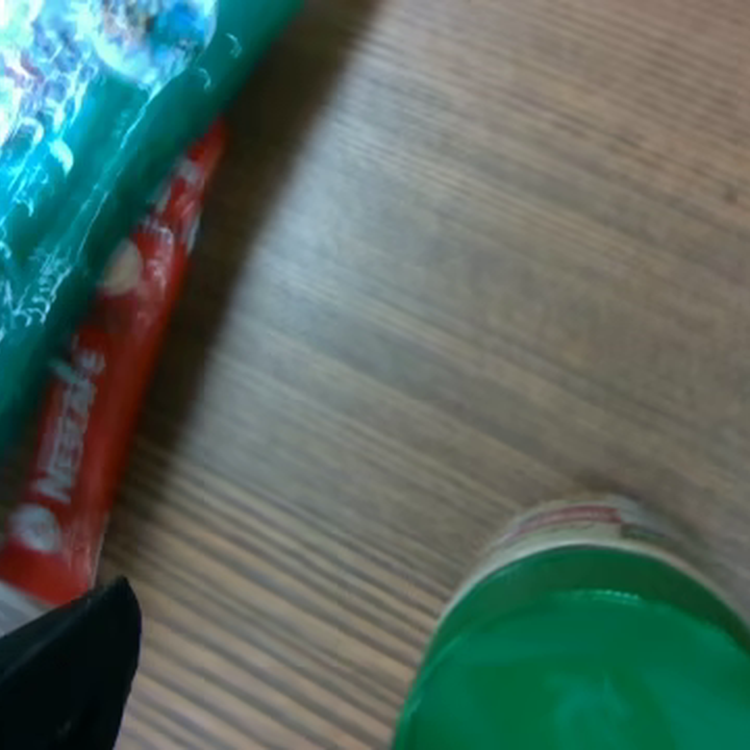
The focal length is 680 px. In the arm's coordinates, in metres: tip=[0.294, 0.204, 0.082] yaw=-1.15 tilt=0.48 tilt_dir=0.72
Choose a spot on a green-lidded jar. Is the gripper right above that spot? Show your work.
Green-lidded jar: at (592, 655)
Where the gripper would land: (512, 516)
Gap right in the image ≈ 0.018 m
Gap up in the image ≈ -0.006 m
Image right, in the arm's axes = (cos(yaw), sin(yaw)) = (cos(-1.15), sin(-1.15)) = (0.408, -0.913)
Image up, in the arm's axes = (-sin(yaw), cos(yaw)) = (0.913, 0.408)
Move = gap right · image right + gap up · image up = 0.018 · (0.408, -0.913) + (-0.006) · (0.913, 0.408) = (0.002, -0.019) m
Target = tip + move = (0.294, 0.204) + (0.002, -0.019) = (0.296, 0.185) m
Length of the move = √(0.002² + (-0.019)²) = 0.019 m
Lined up (within 0.02 m)? 0.019 < 0.02, so yes
